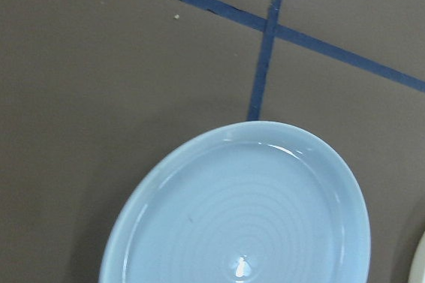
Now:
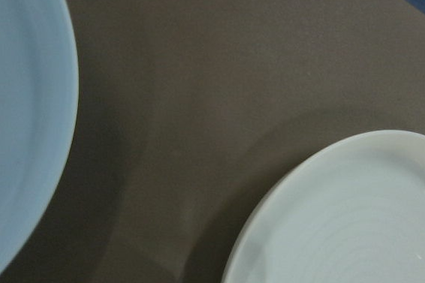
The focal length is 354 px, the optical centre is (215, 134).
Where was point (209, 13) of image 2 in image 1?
[380, 153]
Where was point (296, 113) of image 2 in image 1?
[424, 191]
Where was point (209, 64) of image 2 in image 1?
[385, 181]
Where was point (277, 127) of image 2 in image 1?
[417, 202]
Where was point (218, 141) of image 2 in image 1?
[394, 219]
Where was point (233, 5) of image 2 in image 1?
[389, 144]
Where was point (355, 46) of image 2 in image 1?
out of view
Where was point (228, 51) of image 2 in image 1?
[391, 170]
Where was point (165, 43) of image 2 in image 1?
[366, 177]
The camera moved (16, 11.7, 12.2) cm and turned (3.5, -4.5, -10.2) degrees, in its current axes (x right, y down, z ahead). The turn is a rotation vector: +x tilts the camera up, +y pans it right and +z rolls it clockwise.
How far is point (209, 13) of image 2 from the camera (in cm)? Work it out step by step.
Same point in image 1: (380, 153)
Lens distortion: small
Corrected for the turn = (380, 153) rotated by (-3.5, 4.5, 10.2) degrees = (408, 209)
Shift in x = 408 − 209 = 199 px
Pixels from centre = 408 − 215 = 193 px
Depth = (focal length × move right − pixels from centre × move ahead) ÷ shift = (354 × 16 − 193 × 12.2) ÷ 199 = (5664 − 2354.6) ÷ 199 = 3309.4 ÷ 199 = 16.6 cm
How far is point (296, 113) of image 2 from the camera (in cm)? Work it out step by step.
Same point in image 1: (424, 191)
Lens distortion: small
Corrected for the turn = (424, 191) rotated by (-3.5, 4.5, 10.2) degrees = (450, 258)
Shift in x = 450 − 296 = 154 px
Pixels from centre = 450 − 215 = 235 px
Depth = (focal length × move right − pixels from centre × move ahead) ÷ shift = (354 × 16 − 235 × 12.2) ÷ 154 = (5664 − 2867) ÷ 154 = 2797 ÷ 154 = 18.2 cm
